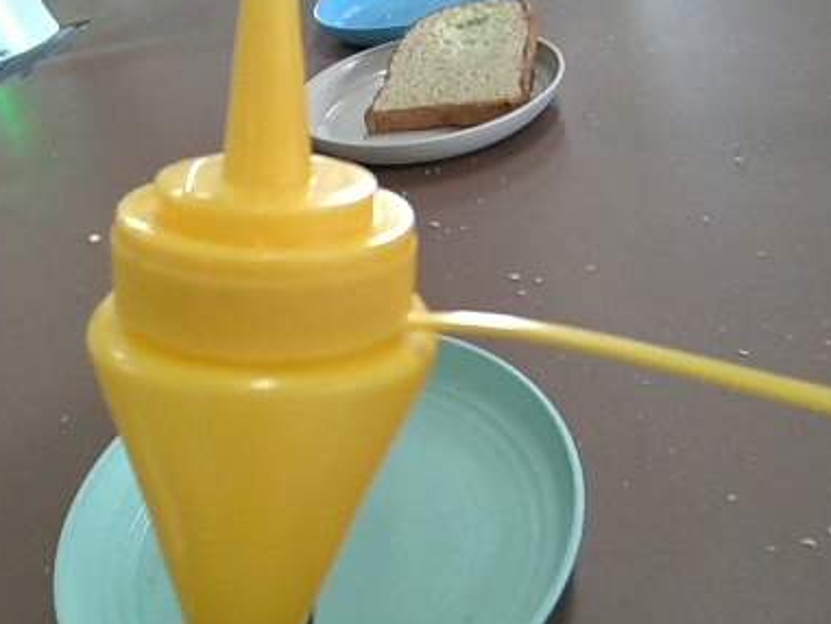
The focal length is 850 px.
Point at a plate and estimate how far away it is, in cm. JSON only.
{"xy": [454, 568], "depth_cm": 30.1}
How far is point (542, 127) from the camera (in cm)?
57.5
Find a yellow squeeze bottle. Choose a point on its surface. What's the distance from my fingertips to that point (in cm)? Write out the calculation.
Where the fingertips would meet: pixel (270, 607), depth ≈ 16.4 cm
Yellow squeeze bottle: pixel (260, 361), depth ≈ 9.1 cm
Forward = object depth - fingertip depth = 9.1 - 16.4 = -7.3 cm
Right of the fingertips ≈ 0.4 cm
Down from the fingertips ≈ -5.3 cm
Distance = sqrt(forward^2 + right^2 + down^2) = sqrt((-7.3)^2 + 0.4^2 + (-5.3)^2) = 9.0 cm
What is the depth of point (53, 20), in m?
1.041
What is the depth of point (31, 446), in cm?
41.8
